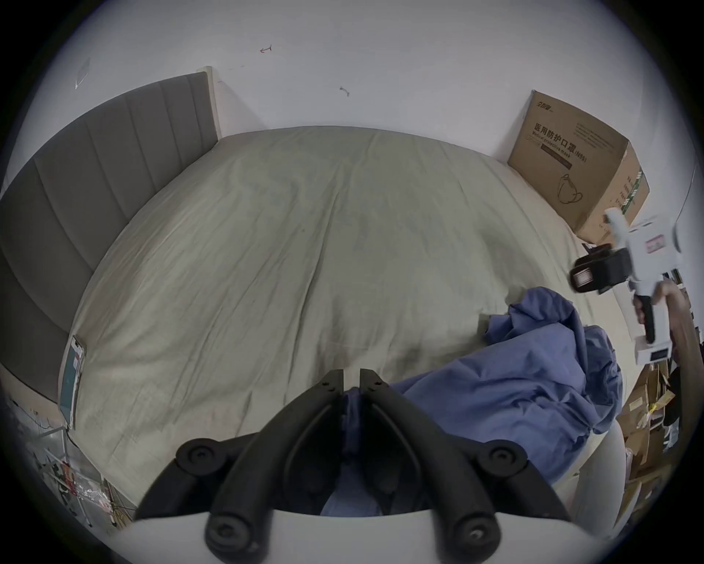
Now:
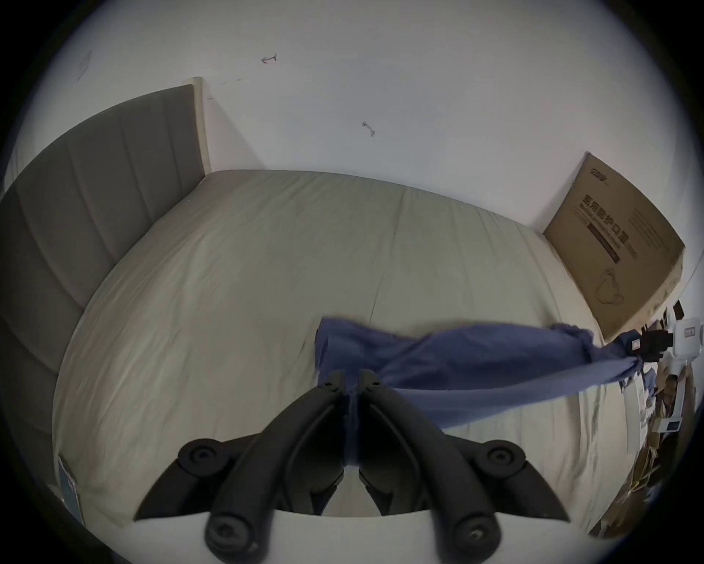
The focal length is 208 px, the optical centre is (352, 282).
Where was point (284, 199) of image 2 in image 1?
[289, 139]
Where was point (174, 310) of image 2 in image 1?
[225, 186]
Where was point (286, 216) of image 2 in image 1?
[294, 145]
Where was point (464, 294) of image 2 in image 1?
[420, 170]
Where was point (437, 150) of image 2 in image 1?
[399, 101]
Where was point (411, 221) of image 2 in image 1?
[382, 143]
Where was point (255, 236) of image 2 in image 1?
[275, 154]
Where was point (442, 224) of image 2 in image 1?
[405, 145]
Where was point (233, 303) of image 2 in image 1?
[269, 176]
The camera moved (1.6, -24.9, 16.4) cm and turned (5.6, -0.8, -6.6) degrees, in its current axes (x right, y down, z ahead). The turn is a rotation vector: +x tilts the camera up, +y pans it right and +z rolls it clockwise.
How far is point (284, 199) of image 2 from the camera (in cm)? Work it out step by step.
In image 1: (289, 139)
Lens distortion: too large to triangulate
Depth by eye ≈ 47.1 cm
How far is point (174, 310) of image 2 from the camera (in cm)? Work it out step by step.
In image 1: (225, 186)
Lens distortion: too large to triangulate
Depth by eye ≈ 23.9 cm
